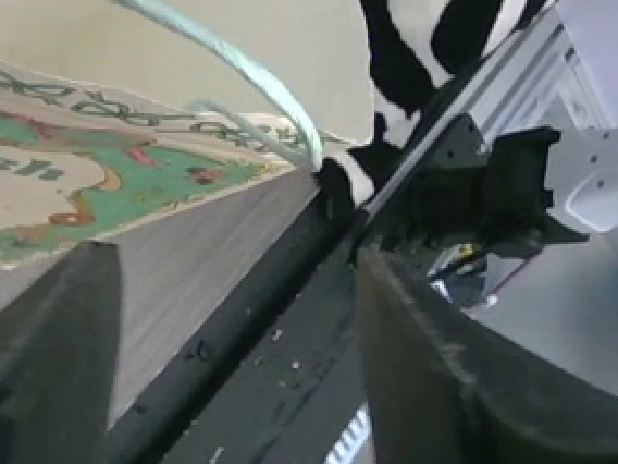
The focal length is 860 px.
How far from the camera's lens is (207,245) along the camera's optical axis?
0.579m

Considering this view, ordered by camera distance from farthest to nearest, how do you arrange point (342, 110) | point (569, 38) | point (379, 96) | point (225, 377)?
point (569, 38), point (379, 96), point (225, 377), point (342, 110)

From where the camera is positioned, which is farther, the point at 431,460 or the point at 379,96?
the point at 379,96

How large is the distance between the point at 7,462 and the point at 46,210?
290 mm

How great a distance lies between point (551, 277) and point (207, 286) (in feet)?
1.376

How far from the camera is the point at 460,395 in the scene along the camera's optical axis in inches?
3.27

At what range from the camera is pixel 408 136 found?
2.348ft

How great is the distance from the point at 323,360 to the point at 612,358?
0.425 m

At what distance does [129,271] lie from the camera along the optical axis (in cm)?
53.6

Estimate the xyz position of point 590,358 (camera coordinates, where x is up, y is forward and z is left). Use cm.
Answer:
(-12.7, 90.4, -28.6)

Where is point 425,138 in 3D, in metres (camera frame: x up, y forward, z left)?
(0.082, 0.744, -0.100)

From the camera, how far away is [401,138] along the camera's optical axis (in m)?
0.708

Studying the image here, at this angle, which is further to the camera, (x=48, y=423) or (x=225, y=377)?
(x=225, y=377)

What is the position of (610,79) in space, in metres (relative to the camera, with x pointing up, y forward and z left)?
(0.166, 0.932, -0.325)

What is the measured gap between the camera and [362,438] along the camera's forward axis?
26.33 inches

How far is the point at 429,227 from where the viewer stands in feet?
2.294

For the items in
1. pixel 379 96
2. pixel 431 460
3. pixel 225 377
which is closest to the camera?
pixel 431 460

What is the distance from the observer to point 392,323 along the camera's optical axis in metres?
0.104

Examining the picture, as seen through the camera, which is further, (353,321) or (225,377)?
(353,321)

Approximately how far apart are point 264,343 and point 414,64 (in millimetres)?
227

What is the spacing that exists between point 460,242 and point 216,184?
39.8cm

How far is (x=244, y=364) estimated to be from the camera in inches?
23.50

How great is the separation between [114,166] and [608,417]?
0.242m
